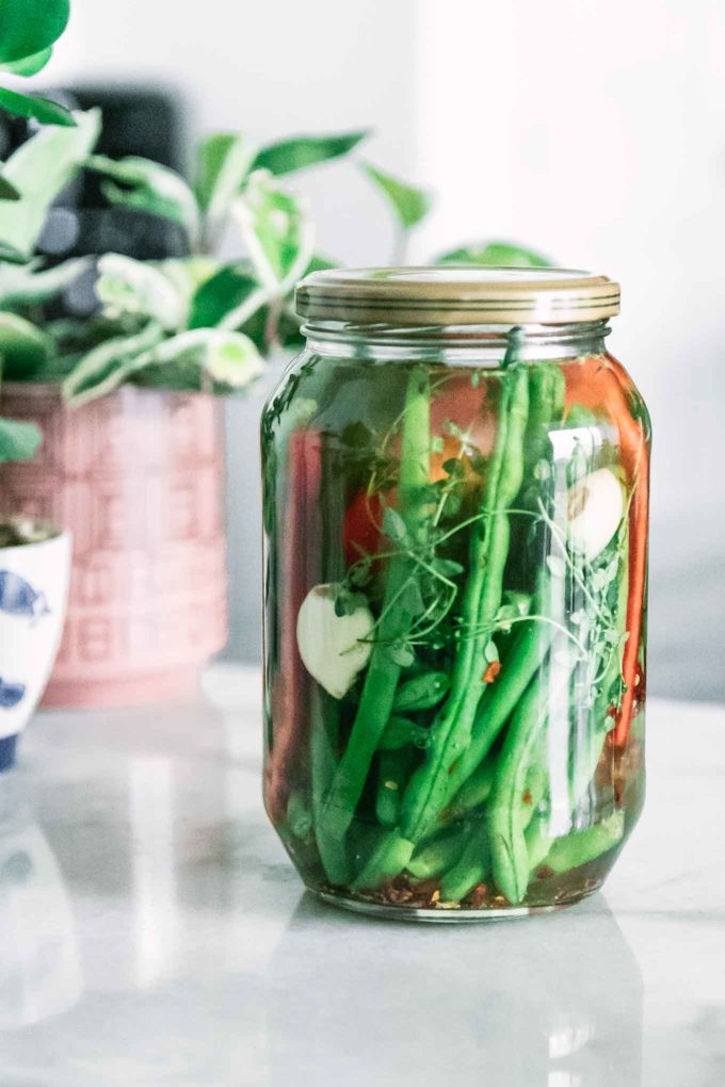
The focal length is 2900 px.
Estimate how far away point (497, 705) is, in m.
0.735
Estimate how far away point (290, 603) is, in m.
0.760
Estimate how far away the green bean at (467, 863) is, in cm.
74.3
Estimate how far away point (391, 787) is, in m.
0.738
